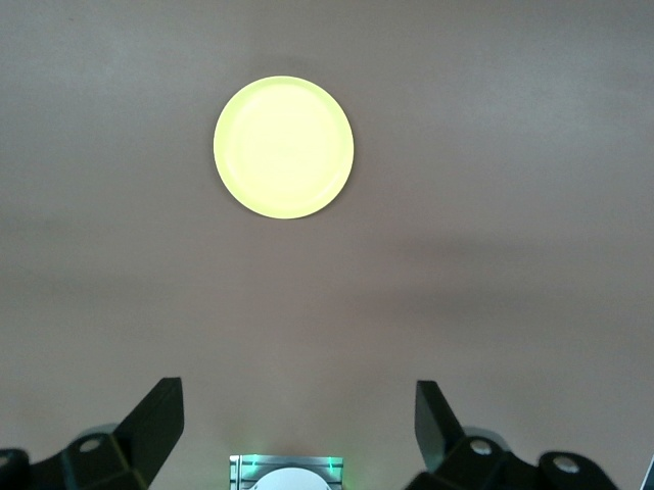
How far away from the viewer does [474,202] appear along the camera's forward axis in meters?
0.57

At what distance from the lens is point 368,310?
61.3 centimetres

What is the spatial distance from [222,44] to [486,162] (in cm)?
39.1

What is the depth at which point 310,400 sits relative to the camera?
2.136 feet

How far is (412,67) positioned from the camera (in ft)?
1.71

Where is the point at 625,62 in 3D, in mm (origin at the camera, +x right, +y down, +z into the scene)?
(403, -251, 534)

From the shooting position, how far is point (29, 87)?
500 mm

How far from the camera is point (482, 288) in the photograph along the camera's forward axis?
61.3 centimetres

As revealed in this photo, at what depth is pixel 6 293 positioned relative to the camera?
1.875ft

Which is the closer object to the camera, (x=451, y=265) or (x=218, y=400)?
(x=451, y=265)

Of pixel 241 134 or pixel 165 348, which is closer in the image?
pixel 241 134

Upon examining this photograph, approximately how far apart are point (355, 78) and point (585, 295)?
49.2cm

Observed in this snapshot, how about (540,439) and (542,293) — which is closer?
(542,293)

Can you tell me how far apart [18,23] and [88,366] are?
47.9cm

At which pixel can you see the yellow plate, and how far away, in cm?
[282, 146], 53.6 cm

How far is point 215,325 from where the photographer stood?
0.60m

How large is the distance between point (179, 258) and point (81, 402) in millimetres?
300

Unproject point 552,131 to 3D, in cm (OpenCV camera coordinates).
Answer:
(31.4, -16.3, 55.3)
